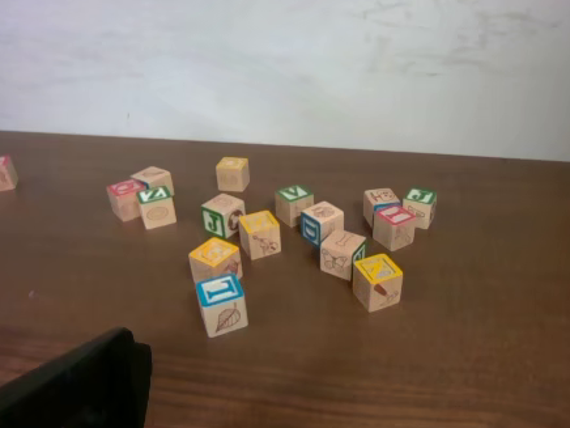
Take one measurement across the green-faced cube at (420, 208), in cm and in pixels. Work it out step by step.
True span ≈ 3.2 cm
Opposite edges: (403, 205), (434, 211)
Span in pixels = sqrt((434 - 403)^2 + (211 - 205)^2) = 32 px
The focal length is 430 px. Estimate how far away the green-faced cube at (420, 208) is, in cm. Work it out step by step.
Distance from the camera = focal length * true span / span in pixels = 430 * 3.2 / 32 = 43.0 cm
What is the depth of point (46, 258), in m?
0.38
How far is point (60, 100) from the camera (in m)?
0.61
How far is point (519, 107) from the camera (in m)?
0.58
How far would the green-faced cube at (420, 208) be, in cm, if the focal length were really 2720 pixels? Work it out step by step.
Distance from the camera = focal length * true span / span in pixels = 2720 * 3.2 / 32 = 272.0 cm
